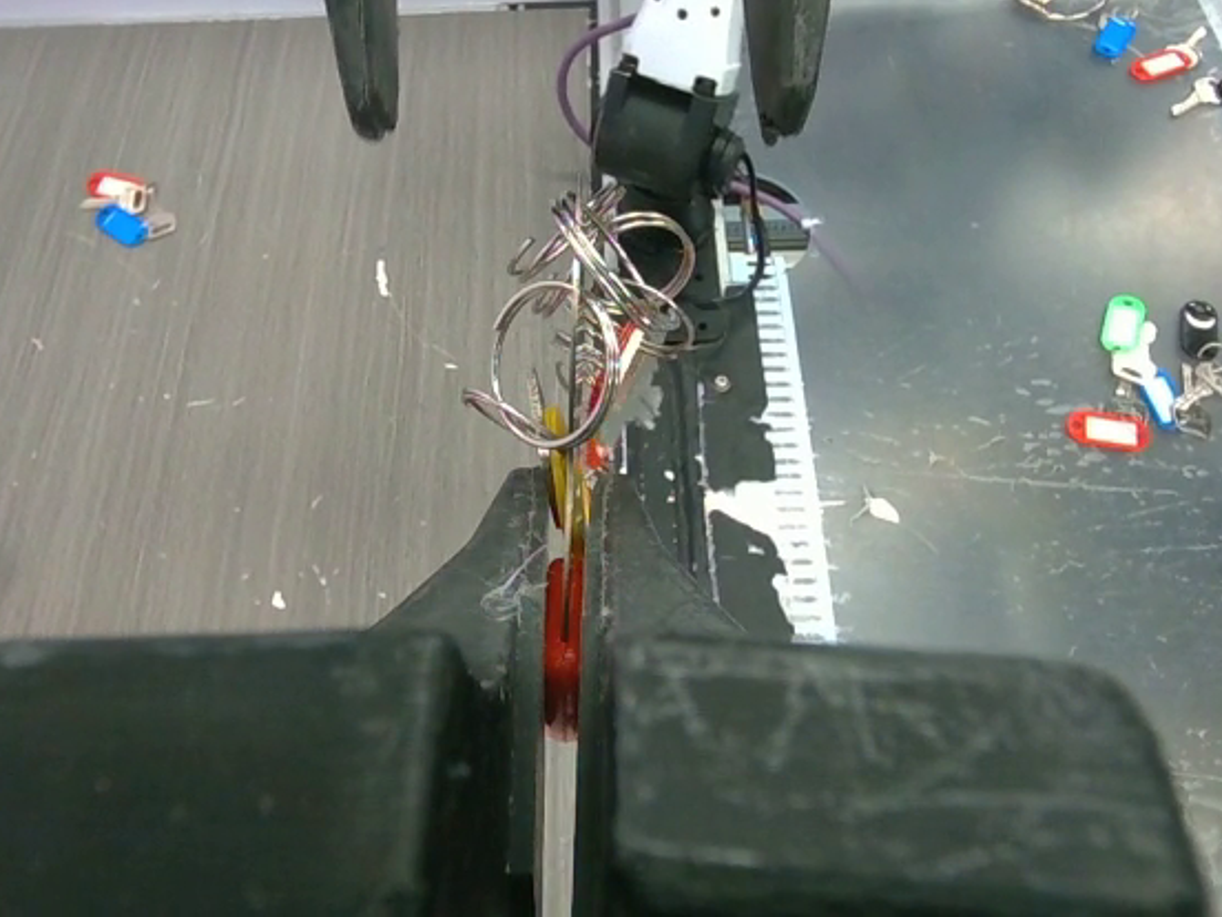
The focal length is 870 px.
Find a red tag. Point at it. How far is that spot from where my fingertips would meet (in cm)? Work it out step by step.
Where the fingertips would meet: at (560, 488), depth ≈ 14.9 cm
Red tag: at (1107, 430), depth ≈ 54.2 cm
Forward = object depth - fingertip depth = 54.2 - 14.9 = 39.3 cm
Right of the fingertips ≈ 33.9 cm
Down from the fingertips ≈ 0.9 cm
Total distance = √(forward² + right² + down²) = √(39.3² + 33.9² + 0.9²) = 51.9 cm
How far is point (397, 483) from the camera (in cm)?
55.0
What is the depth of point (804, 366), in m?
0.576
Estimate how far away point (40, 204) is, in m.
0.667
